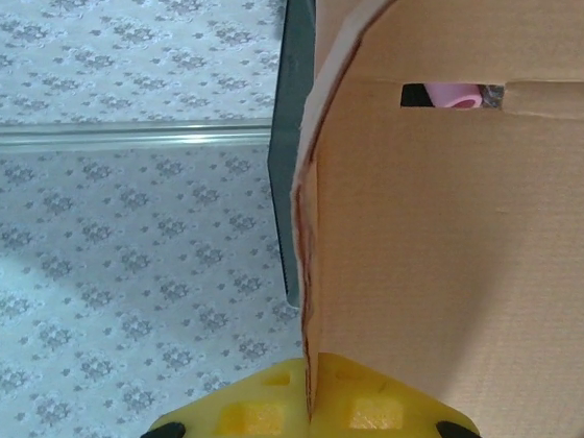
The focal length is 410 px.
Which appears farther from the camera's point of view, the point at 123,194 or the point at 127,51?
the point at 123,194

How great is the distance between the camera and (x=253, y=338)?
2.382 feet

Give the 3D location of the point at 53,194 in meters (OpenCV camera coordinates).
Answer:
(-0.429, -0.044, 0.744)

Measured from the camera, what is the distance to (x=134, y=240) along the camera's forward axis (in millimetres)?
744

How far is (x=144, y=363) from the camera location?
0.692 meters

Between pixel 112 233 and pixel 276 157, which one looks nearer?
pixel 276 157

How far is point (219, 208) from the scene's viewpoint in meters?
0.781

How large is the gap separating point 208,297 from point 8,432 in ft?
1.180

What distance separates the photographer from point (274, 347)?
0.727 metres

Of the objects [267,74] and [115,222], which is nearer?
[267,74]

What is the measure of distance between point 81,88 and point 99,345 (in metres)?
0.421

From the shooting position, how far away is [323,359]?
88 millimetres

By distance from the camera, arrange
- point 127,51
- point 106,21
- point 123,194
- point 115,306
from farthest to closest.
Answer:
1. point 123,194
2. point 115,306
3. point 127,51
4. point 106,21

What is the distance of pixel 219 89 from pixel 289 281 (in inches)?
15.72

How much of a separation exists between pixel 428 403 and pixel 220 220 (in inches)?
28.57

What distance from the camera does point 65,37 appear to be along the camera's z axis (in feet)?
1.765

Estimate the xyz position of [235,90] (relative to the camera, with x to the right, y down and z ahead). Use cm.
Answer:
(-9.6, -21.9, 69.8)

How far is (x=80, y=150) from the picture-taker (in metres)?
0.772

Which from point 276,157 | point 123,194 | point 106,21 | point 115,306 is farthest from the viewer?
point 123,194

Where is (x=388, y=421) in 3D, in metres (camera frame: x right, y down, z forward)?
(0.016, 0.035, 0.068)

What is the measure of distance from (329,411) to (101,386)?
728mm

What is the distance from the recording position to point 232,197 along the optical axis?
79.0cm

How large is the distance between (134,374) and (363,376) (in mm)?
706
